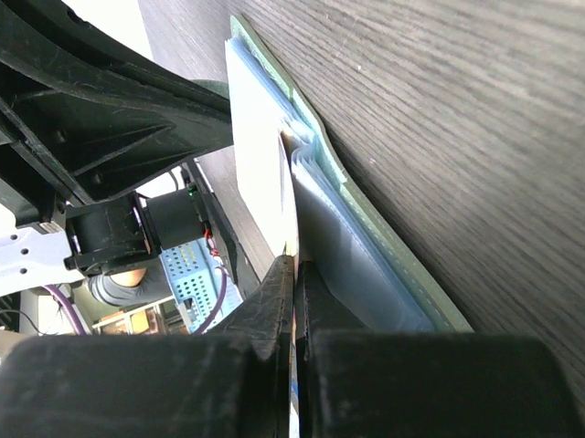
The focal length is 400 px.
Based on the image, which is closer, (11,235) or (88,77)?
(88,77)

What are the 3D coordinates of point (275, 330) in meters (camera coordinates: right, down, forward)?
(-0.003, 0.022, 0.079)

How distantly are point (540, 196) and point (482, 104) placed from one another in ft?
0.059

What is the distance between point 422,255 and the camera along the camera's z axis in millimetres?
96

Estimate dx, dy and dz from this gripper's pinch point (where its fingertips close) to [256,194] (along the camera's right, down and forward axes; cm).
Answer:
(-2.0, -3.0, 5.1)

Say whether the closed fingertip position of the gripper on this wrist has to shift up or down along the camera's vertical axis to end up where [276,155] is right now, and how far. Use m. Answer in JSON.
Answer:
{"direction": "up", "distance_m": 0.043}

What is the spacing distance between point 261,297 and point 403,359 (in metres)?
0.070

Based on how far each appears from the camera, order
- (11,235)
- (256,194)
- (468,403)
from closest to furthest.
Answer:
(468,403)
(256,194)
(11,235)

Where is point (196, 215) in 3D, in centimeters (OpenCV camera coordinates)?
(-10.8, -0.4, 44.8)

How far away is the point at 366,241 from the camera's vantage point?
106mm

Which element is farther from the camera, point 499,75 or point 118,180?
point 118,180

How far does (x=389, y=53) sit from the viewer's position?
3.30 inches

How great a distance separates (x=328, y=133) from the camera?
0.123 meters

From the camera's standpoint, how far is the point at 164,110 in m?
0.172

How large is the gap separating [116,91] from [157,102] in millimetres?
17

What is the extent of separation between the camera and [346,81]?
103 millimetres

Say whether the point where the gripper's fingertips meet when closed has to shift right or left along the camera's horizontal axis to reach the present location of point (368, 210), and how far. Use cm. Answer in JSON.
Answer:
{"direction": "right", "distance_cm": 1.9}

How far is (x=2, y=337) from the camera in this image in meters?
0.674

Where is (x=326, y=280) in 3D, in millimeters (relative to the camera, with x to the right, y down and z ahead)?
(12, 21, 133)

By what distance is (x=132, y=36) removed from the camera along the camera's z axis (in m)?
0.608

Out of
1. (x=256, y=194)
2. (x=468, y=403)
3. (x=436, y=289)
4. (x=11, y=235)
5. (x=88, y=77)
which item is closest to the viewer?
(x=468, y=403)

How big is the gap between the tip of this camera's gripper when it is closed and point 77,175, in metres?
0.105

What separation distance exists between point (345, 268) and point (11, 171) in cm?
13.8

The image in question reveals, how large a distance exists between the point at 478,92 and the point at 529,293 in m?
0.037

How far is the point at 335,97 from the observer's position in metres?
0.112

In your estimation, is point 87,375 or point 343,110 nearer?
point 87,375
